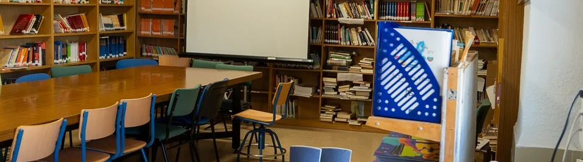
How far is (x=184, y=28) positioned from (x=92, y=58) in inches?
40.3

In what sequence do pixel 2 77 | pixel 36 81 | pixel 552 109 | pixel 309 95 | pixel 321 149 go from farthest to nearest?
pixel 309 95
pixel 2 77
pixel 36 81
pixel 552 109
pixel 321 149

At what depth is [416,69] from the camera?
6.83ft

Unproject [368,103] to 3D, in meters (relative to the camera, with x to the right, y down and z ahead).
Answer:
(0.82, 0.24, 7.17)

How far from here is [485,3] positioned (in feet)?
21.6

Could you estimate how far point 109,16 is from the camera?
7.30 meters

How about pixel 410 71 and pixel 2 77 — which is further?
pixel 2 77

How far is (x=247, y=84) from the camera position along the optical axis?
6147 millimetres

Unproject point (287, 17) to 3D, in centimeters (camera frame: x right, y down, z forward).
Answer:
(-4, -64, 682)

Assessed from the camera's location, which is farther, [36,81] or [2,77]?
[2,77]

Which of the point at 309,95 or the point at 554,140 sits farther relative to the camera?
the point at 309,95

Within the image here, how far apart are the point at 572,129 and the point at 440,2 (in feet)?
15.3

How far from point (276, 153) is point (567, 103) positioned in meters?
3.37

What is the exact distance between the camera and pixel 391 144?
9.67 ft

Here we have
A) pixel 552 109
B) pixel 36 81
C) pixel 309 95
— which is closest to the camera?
pixel 552 109

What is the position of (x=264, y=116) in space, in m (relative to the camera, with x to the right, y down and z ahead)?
(-0.22, 0.29, 5.45)

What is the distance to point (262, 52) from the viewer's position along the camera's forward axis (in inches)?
274

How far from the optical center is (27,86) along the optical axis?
443cm

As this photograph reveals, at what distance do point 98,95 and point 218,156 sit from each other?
1.51 meters

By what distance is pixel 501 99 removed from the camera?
319cm

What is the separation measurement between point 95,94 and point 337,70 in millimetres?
3365

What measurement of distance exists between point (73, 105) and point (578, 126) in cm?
259

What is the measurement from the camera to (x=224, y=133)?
5777mm
